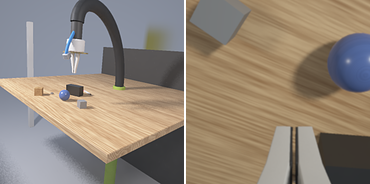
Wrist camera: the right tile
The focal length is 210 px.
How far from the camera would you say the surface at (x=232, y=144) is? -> around 29.5 cm
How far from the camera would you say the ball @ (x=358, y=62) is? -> around 17.2 cm
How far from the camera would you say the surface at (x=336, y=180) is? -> around 23.5 cm
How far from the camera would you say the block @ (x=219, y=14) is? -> around 18.3 cm
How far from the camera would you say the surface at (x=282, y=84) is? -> around 24.7 cm
